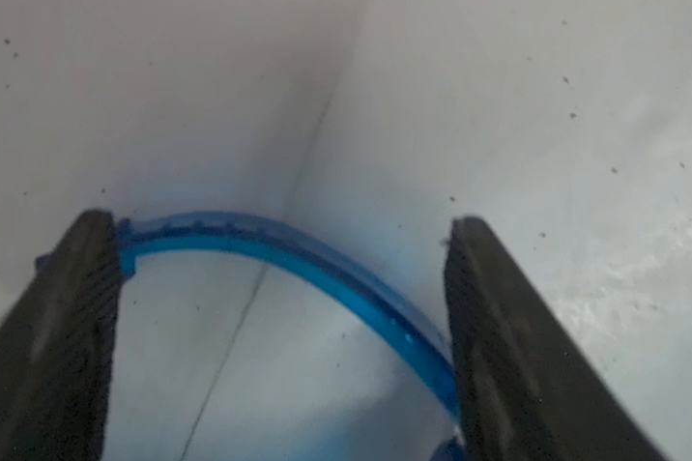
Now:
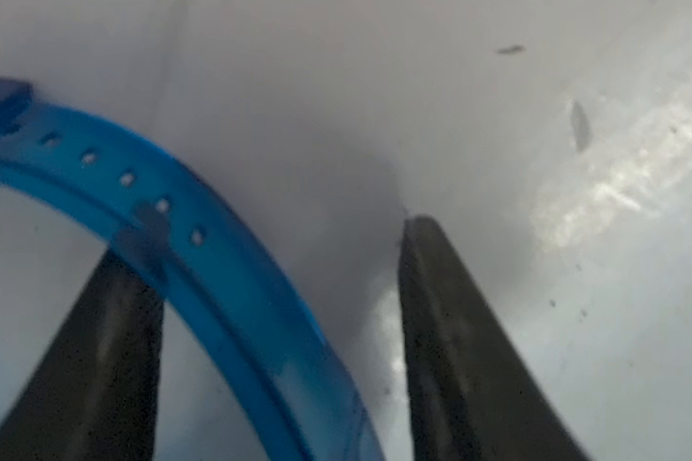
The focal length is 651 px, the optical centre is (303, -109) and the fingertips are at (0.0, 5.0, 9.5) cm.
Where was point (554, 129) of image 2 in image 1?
[686, 19]
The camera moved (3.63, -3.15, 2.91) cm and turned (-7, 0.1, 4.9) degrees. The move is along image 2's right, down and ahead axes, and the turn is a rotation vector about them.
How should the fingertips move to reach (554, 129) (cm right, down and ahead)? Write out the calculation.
In image 1: (686, 19)
Lens distortion: small
Corrected for the turn = (686, 19) rotated by (7, -0.1, -4.9) degrees = (685, -94)
Parallax in y = -94 - 129 = -223 px
Pixels from centre = -94 - (-109) = 15 px
Depth = (focal length * move down - pixels from centre * move ahead) / parallax = (651 * (-3.15) - 15 * 2.91) / (-223) = (-2050.65 - 43.65) / (-223) = -2094.3 / (-223) = 9.4 cm
Right of the camera ≈ 3.6 cm
Down from the camera ≈ 3.2 cm
Offset = (right, down, depth) - fingertips = (3.6, 3.2, 9.4) - (0.0, 5.0, 9.5) = (3.6, -1.8, -0.1) cm
Between the fingers? maybe
